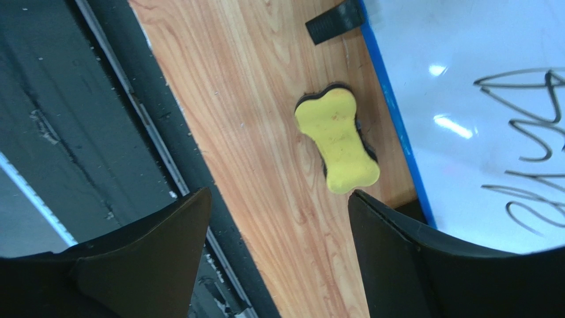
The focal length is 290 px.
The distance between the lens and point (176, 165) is 9.2 inches.
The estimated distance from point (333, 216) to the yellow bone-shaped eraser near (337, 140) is 3.1 inches.
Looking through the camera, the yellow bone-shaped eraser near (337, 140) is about 7.2 inches away.
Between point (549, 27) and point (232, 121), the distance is 6.5 inches.
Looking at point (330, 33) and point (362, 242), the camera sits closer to point (362, 242).
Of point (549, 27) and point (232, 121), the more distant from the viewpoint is point (232, 121).
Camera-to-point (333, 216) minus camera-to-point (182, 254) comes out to 5.1 inches.
